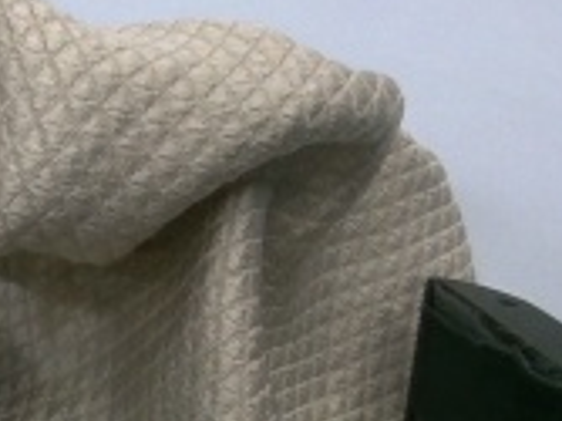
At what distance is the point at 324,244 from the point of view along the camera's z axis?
3.94 inches

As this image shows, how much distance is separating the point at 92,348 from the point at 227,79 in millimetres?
41

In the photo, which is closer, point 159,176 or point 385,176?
point 159,176

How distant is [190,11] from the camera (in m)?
0.153

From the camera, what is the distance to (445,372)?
0.093 m

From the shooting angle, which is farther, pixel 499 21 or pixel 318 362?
pixel 499 21

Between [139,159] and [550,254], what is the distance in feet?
0.252

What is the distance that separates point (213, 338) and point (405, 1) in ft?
0.325

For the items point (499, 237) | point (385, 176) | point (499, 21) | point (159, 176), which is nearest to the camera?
point (159, 176)

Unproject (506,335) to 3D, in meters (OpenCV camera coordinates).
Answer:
(0.024, 0.014, 0.087)

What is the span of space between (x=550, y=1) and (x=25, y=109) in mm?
120

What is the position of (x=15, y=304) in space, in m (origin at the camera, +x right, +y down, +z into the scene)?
(-0.036, 0.013, 0.095)

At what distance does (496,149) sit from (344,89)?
0.196 feet

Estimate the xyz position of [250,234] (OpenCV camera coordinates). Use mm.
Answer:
(-4, 3, 91)

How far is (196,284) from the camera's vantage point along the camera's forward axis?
9.0 cm

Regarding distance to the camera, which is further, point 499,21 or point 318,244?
point 499,21

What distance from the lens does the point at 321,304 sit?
3.92 inches

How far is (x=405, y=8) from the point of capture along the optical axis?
0.161 meters

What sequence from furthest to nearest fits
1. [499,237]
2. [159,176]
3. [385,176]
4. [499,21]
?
[499,21]
[499,237]
[385,176]
[159,176]

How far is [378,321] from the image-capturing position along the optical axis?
0.337 ft

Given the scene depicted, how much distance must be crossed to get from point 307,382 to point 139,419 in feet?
0.074

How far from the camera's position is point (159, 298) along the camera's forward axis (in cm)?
9.4

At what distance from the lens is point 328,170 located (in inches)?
3.81
